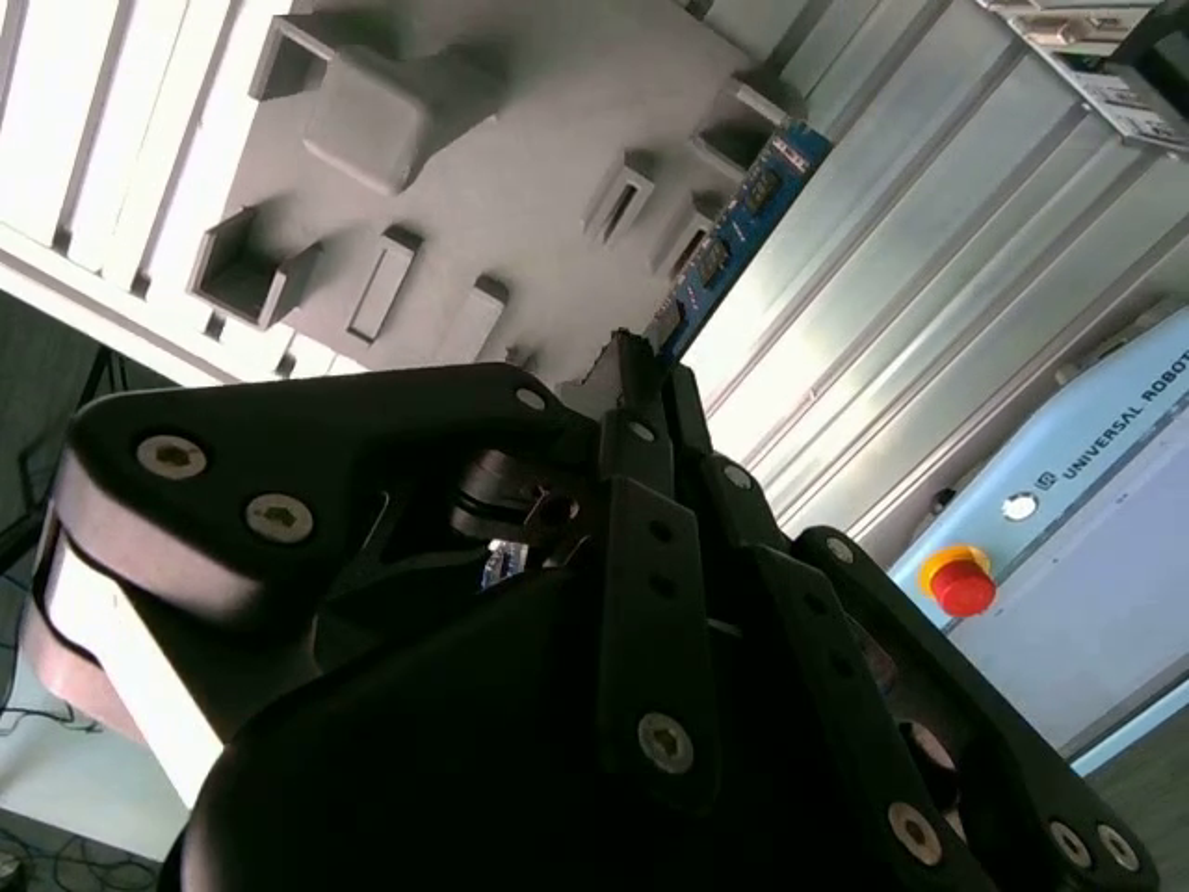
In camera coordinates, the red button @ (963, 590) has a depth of 0.369 m.
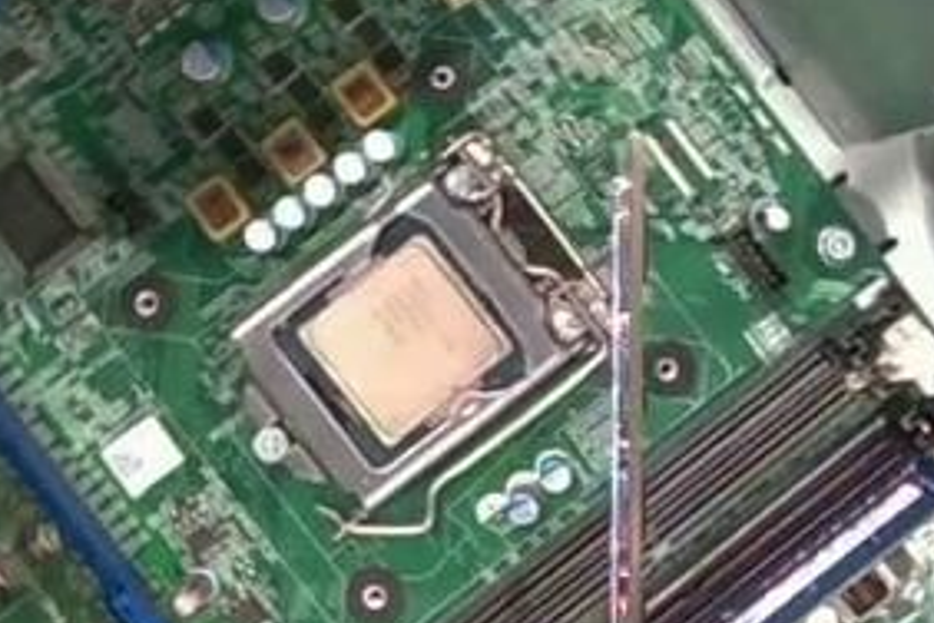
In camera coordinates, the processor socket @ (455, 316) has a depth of 0.262 m.
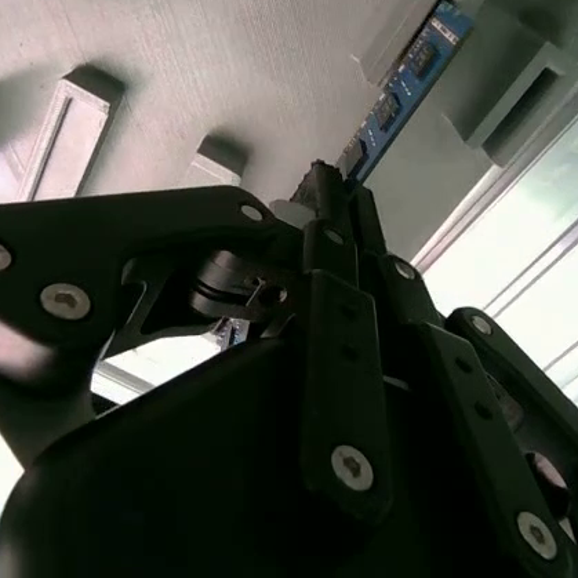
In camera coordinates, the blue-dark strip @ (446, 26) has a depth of 0.139 m.
